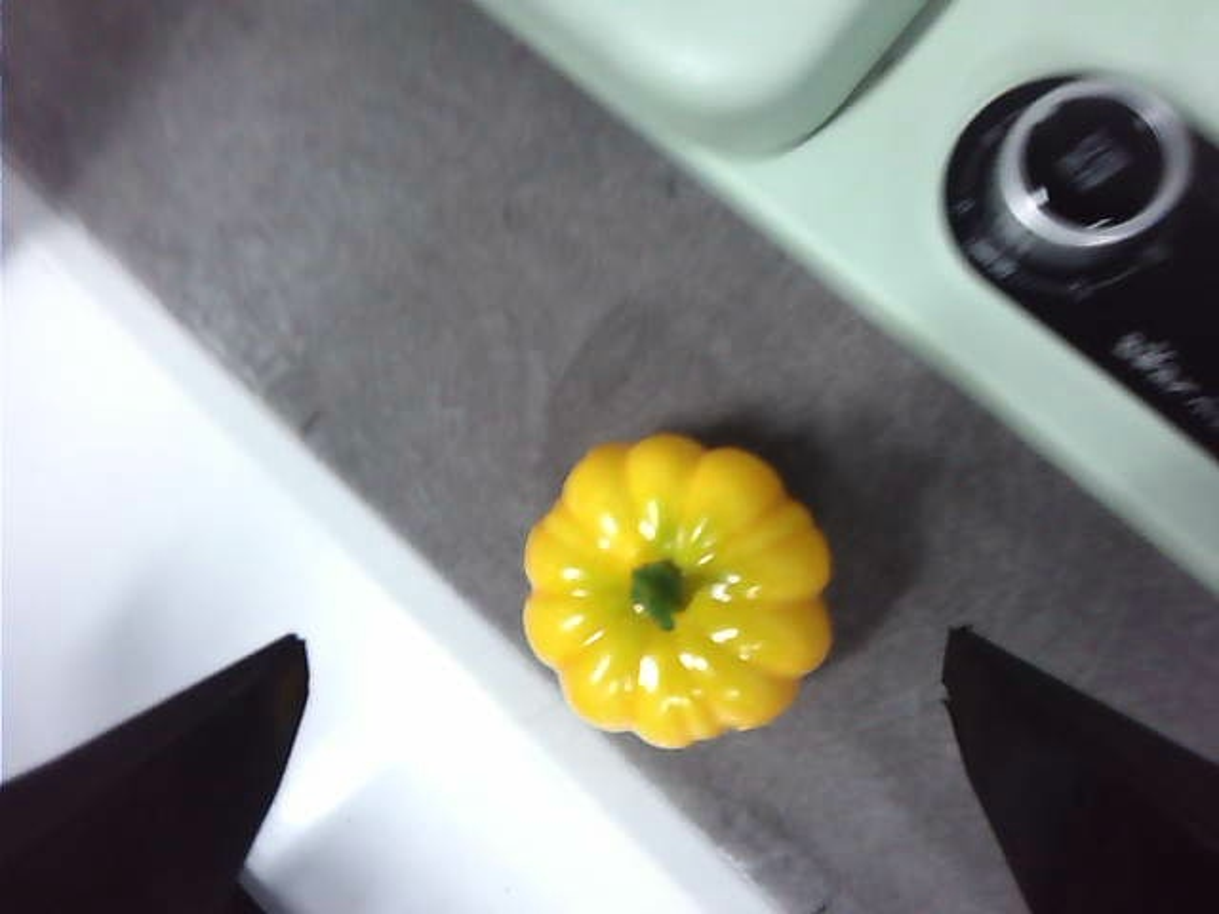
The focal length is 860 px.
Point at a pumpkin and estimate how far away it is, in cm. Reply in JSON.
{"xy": [677, 589], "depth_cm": 20.6}
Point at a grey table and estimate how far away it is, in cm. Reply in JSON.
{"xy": [383, 286], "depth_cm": 28.4}
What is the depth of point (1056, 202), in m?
0.164
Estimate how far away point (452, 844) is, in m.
0.275
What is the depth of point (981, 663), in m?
0.109
